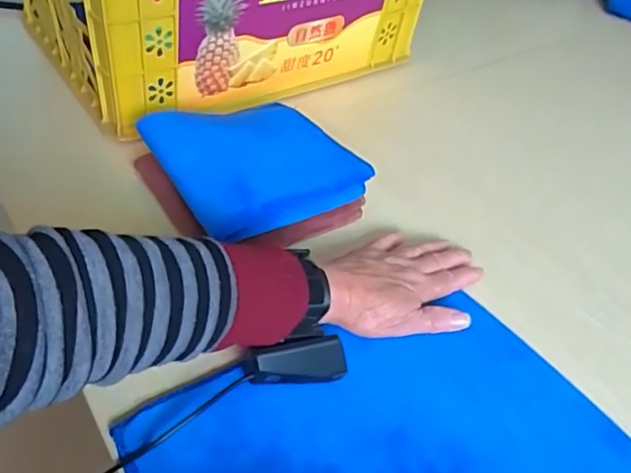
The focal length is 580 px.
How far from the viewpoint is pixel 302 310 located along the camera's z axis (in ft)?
1.377

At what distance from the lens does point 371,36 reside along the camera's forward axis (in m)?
0.815

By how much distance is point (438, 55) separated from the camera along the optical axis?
3.011 ft

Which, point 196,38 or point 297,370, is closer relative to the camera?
point 297,370

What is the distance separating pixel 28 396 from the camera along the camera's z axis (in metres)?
0.279

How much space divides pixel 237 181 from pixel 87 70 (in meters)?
0.304

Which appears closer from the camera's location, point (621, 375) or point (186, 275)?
point (186, 275)

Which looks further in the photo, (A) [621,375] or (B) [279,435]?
(A) [621,375]

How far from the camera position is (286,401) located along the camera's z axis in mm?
421

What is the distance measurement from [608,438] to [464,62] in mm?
641

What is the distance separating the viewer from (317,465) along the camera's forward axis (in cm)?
39.0

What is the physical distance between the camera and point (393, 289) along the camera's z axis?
1.577ft

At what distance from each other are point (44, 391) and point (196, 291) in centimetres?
10.4

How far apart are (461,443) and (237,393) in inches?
6.35

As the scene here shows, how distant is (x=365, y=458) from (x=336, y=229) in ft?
0.786

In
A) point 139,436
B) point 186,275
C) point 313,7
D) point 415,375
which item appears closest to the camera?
point 186,275

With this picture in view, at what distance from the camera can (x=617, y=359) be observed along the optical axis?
1.645 ft

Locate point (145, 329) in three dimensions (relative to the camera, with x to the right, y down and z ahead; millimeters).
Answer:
(-101, 55, 330)

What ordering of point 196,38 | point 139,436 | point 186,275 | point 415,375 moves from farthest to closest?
1. point 196,38
2. point 415,375
3. point 139,436
4. point 186,275

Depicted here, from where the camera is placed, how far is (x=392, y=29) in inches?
32.96

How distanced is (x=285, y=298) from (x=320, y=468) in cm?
11.4

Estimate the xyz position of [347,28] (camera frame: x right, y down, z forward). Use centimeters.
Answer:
(3.7, -27.2, 77.2)

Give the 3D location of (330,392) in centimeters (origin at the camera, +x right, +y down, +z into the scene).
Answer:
(0.8, 11.5, 43.2)
